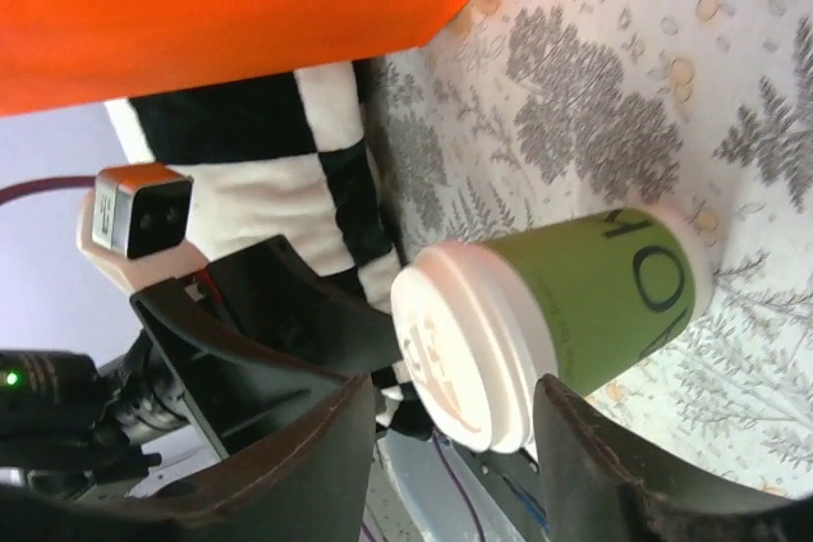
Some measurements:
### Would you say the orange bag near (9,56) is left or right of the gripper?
Left

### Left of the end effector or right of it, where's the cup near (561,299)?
Right

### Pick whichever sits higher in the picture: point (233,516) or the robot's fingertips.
The robot's fingertips

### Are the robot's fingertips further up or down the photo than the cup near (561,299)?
Down

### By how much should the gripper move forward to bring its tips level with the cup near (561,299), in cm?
About 4.8 cm

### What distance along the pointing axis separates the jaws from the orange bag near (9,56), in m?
About 0.146 m

